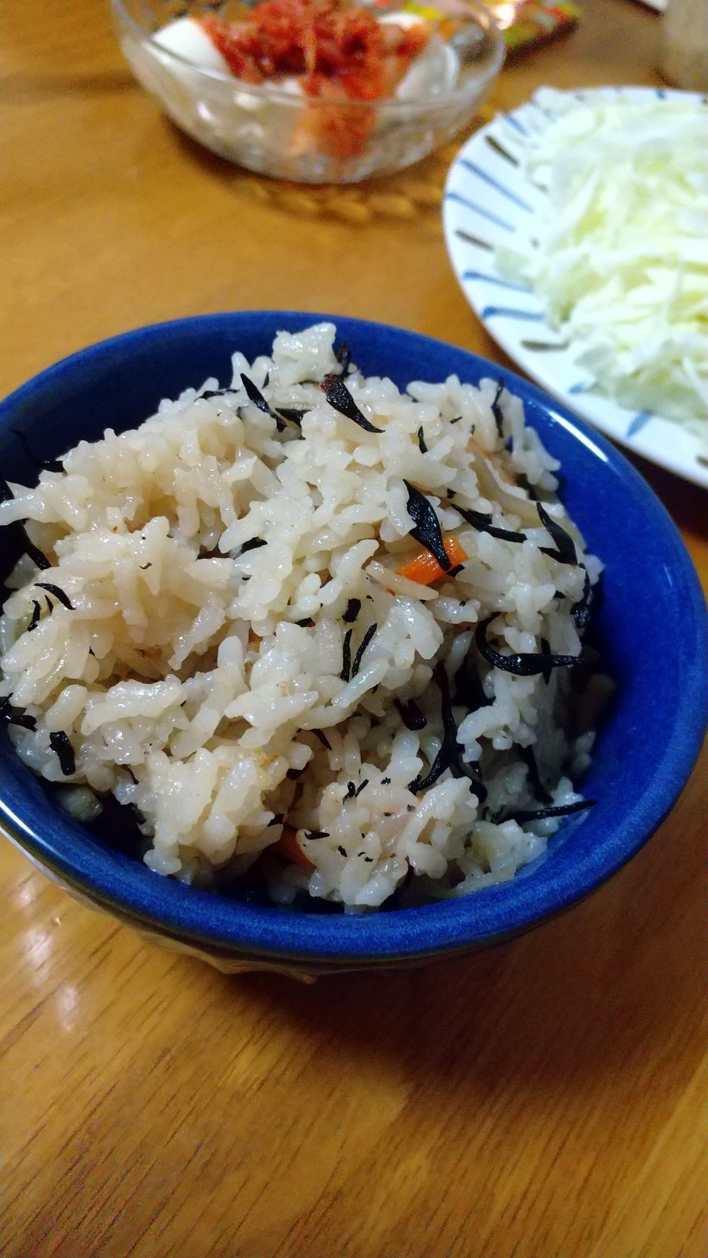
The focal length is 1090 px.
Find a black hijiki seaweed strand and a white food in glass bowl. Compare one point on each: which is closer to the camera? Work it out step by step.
Black hijiki seaweed strand: pixel (519, 659), depth ~ 18.5 cm
White food in glass bowl: pixel (410, 88), depth ~ 35.5 cm
Compare the depths: 18.5 < 35.5
Closer to the camera: black hijiki seaweed strand
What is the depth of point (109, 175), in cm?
34.0
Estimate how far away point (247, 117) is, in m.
0.327
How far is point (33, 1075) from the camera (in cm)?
18.3
